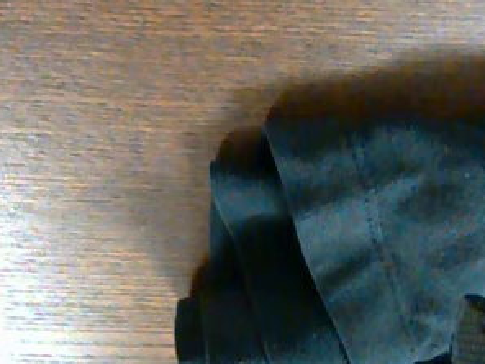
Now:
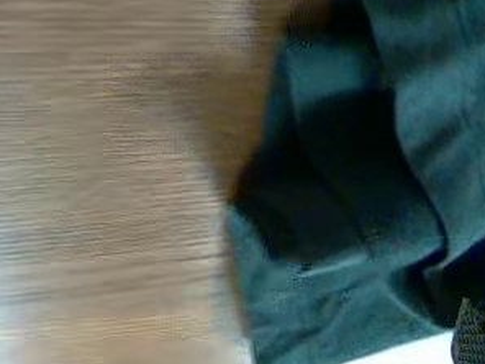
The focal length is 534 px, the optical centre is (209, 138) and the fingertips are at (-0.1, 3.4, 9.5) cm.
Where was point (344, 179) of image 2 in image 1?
[257, 294]
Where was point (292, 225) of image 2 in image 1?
[203, 330]
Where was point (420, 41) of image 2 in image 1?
[318, 181]
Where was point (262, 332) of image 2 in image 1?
out of view
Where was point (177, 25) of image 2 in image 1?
[126, 149]
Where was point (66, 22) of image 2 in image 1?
[39, 142]
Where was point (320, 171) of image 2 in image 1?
[245, 283]
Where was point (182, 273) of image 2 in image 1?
[149, 357]
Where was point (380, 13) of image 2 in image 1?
[283, 154]
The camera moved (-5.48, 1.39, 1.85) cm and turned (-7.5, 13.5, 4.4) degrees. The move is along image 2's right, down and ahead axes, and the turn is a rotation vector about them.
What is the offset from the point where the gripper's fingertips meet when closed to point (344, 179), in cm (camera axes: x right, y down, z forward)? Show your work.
Match in image 1: (257, 294)
Lens distortion: small
Without the rotation = (257, 294) rotated by (7.5, -13.5, -4.4) degrees = (140, 222)
Disparity in x = 140 - 344 = -204 px
Pixels from centre = 140 - 209 = -69 px
Depth = (focal length × move right - pixels from centre × move ahead) / disparity = (534 × (-5.48) - (-69) × 1.85) / (-204) = (-2926.32 - (-127.65)) / (-204) = -2798.67 / (-204) = 13.7 cm
Right of the camera = (x - centre x) × depth / focal length = (344 - 209) × 13.7 / 534 = 3.5 cm
Down from the camera = (y - centre y) × depth / focal length = (179 - 138) × 13.7 / 534 = 1.1 cm
From the fingertips = (right, down, depth) - fingertips = (3.5, 1.1, 13.7) - (-0.1, 3.4, 9.5) = (3.6, -2.3, 4.2) cm
Would closing now pinch that exact spot? no
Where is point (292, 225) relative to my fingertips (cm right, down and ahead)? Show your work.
Match in image 1: (203, 330)
Lens distortion: small
Without the rotation = (203, 330) rotated by (7.5, -13.5, -4.4) degrees = (89, 263)
Disparity in x = 89 - 292 = -203 px
Pixels from centre = 89 - 209 = -120 px
Depth = (focal length × move right - pixels from centre × move ahead) / disparity = (534 × (-5.48) - (-120) × 1.85) / (-203) = (-2926.32 - (-222)) / (-203) = -2704.32 / (-203) = 13.3 cm
Right of the camera = (x - centre x) × depth / focal length = (292 - 209) × 13.3 / 534 = 2.1 cm
Down from the camera = (y - centre y) × depth / focal length = (225 - 138) × 13.3 / 534 = 2.2 cm
From the fingertips = (right, down, depth) - fingertips = (2.1, 2.2, 13.3) - (-0.1, 3.4, 9.5) = (2.2, -1.2, 3.8) cm
Would closing now pinch that exact spot? no
